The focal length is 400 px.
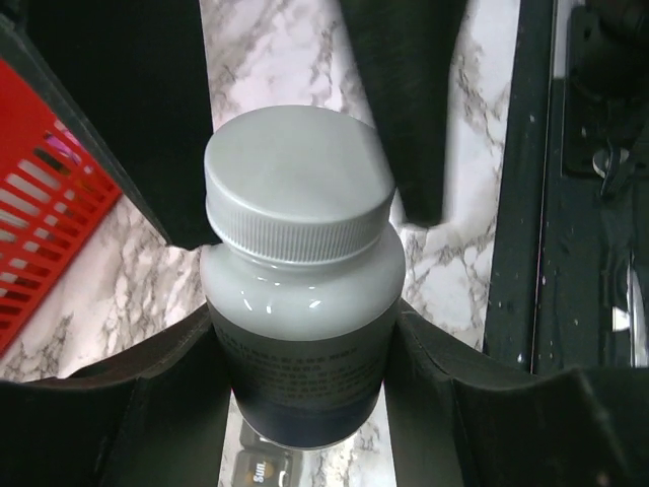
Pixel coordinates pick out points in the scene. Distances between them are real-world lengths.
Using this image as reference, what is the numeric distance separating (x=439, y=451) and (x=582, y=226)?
1.020ft

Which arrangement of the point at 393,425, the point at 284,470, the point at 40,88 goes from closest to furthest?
1. the point at 40,88
2. the point at 393,425
3. the point at 284,470

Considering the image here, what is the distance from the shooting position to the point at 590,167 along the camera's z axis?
327 mm

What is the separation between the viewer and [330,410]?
0.345ft

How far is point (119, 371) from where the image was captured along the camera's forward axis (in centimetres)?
7.5

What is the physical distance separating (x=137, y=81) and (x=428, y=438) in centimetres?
8.9

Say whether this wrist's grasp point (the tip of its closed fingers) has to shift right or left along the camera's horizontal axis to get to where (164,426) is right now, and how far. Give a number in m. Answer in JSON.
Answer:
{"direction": "left", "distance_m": 0.026}

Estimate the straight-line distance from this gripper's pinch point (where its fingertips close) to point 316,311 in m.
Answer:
0.07

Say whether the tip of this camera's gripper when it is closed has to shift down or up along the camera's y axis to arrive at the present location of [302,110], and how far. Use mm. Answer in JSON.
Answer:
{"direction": "up", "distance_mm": 50}

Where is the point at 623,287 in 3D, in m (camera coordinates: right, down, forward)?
(0.218, 0.029, 0.289)

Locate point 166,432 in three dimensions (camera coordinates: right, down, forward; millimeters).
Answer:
(-32, 37, 78)

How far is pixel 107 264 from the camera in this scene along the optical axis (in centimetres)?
40.2

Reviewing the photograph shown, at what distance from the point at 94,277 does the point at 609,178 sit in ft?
1.57

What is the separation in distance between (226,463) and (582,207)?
348mm

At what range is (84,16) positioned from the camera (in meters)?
0.07

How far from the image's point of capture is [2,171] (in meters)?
0.31

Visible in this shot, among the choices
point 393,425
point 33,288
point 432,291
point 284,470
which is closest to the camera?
point 393,425

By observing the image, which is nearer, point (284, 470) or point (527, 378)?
point (527, 378)

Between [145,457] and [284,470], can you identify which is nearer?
[145,457]

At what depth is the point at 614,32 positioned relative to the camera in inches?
11.74

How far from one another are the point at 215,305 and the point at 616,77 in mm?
383

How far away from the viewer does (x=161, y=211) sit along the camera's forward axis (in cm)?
8.1

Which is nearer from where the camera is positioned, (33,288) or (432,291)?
(432,291)

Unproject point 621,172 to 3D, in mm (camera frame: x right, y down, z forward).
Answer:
(238, -61, 319)

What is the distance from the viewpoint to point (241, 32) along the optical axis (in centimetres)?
50.2

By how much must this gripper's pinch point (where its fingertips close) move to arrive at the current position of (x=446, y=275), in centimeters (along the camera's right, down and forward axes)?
(10.3, 0.3, 17.3)

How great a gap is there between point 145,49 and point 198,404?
8.0 cm
